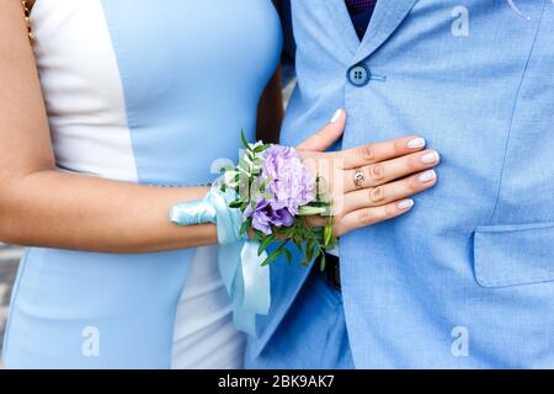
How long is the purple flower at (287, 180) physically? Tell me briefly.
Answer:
The actual length of the purple flower at (287, 180) is close to 0.08 metres.
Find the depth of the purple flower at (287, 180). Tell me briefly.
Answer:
In camera coordinates, the purple flower at (287, 180) has a depth of 1.26 metres.
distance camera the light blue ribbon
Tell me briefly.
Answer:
The light blue ribbon is at a depth of 1.40 metres.
